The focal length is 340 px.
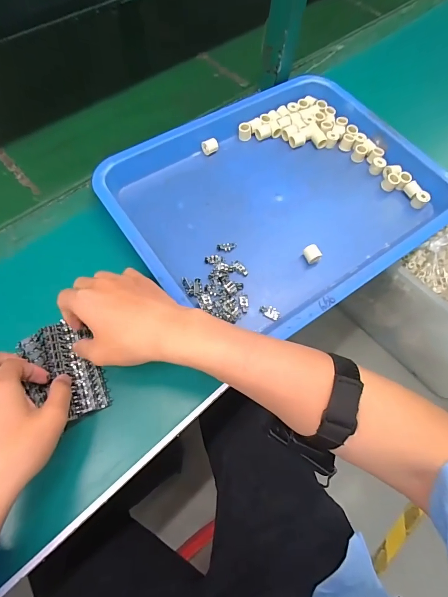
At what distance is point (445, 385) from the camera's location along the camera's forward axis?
1.009m

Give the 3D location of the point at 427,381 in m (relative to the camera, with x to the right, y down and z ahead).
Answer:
(0.650, 0.265, 1.082)

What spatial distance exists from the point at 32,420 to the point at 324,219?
1.402 feet

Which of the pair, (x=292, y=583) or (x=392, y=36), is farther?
(x=392, y=36)

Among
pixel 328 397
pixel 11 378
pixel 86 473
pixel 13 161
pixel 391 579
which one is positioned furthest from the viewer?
pixel 391 579

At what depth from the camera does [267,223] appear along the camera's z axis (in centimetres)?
47.4

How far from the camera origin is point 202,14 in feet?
2.452

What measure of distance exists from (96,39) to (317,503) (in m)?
0.983

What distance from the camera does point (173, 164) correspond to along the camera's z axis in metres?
0.512

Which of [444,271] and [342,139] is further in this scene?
[444,271]

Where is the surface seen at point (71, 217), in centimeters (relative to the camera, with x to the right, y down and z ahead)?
(-21.9, -11.7, 48.4)

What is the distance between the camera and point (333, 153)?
1.791 ft

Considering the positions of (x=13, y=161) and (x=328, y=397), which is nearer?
(x=328, y=397)

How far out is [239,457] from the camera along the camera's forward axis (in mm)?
508

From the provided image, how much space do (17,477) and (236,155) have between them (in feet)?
1.599

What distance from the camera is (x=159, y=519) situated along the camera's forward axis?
0.882 metres

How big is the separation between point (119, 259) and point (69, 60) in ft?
1.647

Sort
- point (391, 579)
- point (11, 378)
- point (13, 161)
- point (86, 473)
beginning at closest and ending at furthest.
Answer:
point (11, 378), point (86, 473), point (13, 161), point (391, 579)

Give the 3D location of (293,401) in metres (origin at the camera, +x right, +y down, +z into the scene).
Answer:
(0.055, 0.083, 0.271)

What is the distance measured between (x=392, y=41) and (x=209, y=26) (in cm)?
43.9

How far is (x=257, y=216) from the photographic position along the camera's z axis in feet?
1.572

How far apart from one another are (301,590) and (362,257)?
17.11 inches

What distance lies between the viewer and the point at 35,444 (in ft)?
0.904
